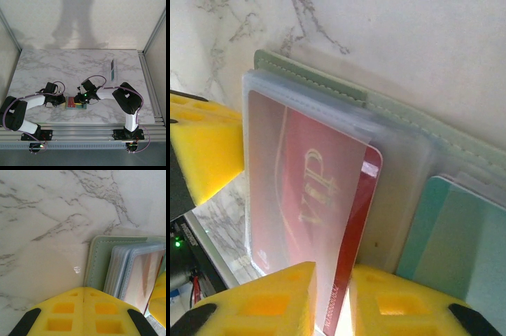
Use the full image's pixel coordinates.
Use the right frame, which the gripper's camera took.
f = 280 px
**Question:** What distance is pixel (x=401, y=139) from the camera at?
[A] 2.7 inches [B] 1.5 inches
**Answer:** [A] 2.7 inches

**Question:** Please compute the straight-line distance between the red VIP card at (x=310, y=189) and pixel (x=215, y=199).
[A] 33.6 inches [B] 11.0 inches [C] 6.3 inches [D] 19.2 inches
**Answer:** [C] 6.3 inches

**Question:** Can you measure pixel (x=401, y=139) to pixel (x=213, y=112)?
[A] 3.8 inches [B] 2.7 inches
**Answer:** [A] 3.8 inches

